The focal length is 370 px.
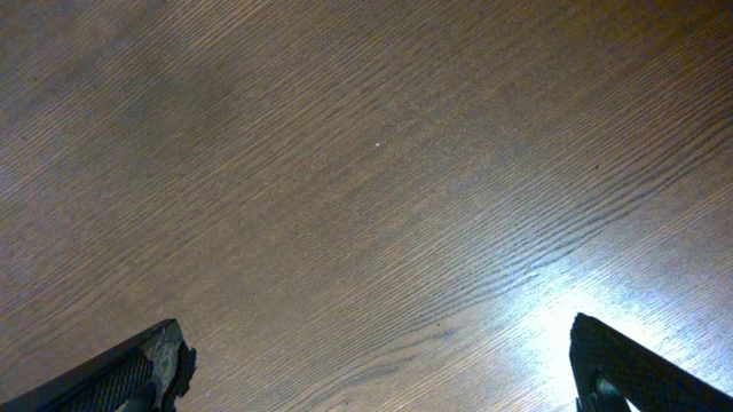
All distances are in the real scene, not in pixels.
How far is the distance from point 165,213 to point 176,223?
0.037 ft

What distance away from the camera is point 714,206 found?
0.893 feet

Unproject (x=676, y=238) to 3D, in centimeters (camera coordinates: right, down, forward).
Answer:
(23.4, 2.5, 27.4)

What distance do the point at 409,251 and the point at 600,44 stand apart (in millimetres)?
202

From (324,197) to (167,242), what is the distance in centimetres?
12.1

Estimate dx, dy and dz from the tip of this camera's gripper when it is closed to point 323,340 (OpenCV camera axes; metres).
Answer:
(-0.030, 0.068, 0.185)

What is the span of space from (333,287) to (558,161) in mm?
189

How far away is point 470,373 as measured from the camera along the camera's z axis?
0.928 ft

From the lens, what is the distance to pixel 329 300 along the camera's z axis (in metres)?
0.278

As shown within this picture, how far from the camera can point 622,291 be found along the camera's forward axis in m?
0.278

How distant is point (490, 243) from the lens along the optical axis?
0.274 metres

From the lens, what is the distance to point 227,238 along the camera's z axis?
0.897ft

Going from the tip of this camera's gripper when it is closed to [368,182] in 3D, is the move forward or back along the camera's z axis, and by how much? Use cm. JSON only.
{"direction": "forward", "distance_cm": 17.5}

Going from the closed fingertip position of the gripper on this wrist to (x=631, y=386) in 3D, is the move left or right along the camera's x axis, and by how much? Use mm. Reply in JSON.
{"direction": "right", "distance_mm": 46}

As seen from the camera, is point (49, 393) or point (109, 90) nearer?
point (49, 393)

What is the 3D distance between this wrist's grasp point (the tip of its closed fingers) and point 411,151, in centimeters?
19.2

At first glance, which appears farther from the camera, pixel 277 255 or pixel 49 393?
pixel 277 255

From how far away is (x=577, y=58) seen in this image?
0.263m

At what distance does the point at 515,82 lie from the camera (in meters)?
0.265

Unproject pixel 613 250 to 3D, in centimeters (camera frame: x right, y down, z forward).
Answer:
(18.7, 3.4, 27.5)

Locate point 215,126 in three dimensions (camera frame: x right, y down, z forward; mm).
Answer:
(-106, -56, 267)

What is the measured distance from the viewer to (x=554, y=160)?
10.60 inches

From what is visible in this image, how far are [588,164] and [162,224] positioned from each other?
316 millimetres

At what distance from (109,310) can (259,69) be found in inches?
8.37
